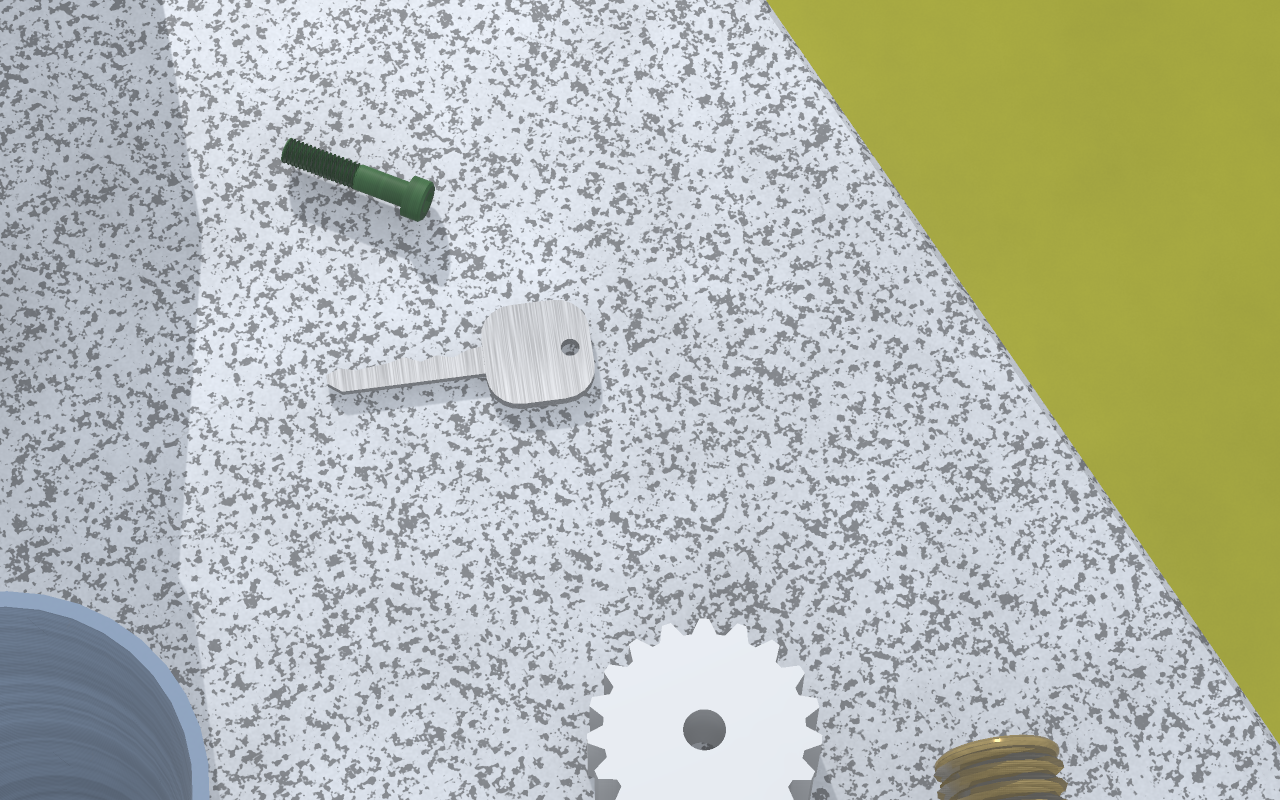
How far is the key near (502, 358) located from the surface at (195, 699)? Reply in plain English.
The 3D distance between the key near (502, 358) and the surface at (195, 699) comes to 9.8 cm.

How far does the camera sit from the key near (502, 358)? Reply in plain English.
Measured from the camera, the key near (502, 358) is 78.7 cm away.

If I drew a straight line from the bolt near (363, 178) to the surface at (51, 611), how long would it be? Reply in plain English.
The bolt near (363, 178) and the surface at (51, 611) sit about 16.2 cm from each other.

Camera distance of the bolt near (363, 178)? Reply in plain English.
From where the picture was taken, the bolt near (363, 178) is about 79.9 cm away.

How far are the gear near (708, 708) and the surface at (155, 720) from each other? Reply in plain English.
The Euclidean distance from the gear near (708, 708) to the surface at (155, 720) measures 11.7 cm.

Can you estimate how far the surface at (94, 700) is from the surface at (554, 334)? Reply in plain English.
Between the surface at (554, 334) and the surface at (94, 700), the distance is 14.4 cm.

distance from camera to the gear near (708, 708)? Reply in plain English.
The picture puts the gear near (708, 708) at a depth of 73.7 cm.

